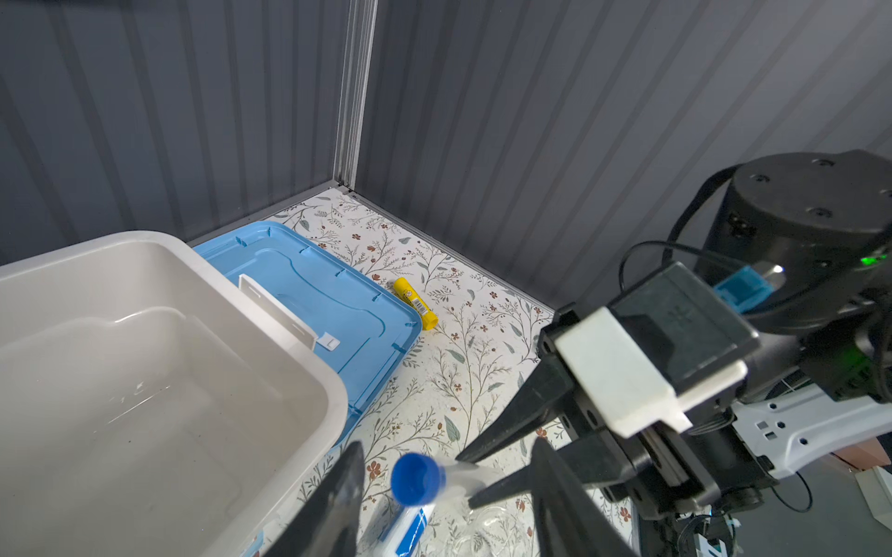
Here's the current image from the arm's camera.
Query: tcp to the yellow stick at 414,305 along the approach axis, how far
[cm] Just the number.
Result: 37.7
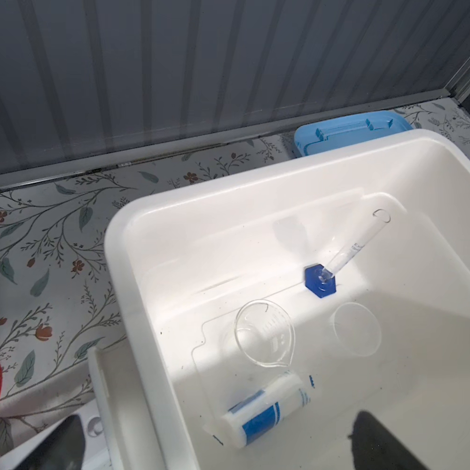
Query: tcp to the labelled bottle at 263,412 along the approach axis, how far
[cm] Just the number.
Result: 13.7
